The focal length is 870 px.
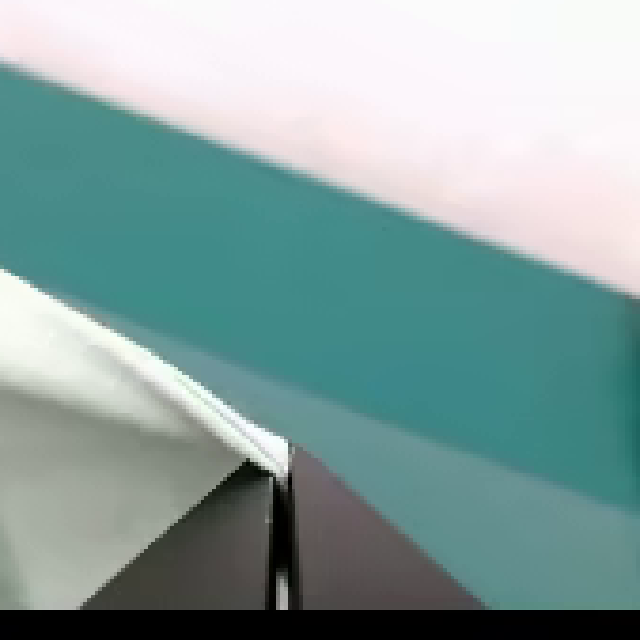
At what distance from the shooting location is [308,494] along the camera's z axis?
0.469 feet

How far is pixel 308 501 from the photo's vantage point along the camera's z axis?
140mm

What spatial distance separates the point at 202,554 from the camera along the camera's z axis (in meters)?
0.117

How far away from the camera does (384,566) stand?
0.386 feet

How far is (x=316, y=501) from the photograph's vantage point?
139mm

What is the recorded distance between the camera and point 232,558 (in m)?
0.116
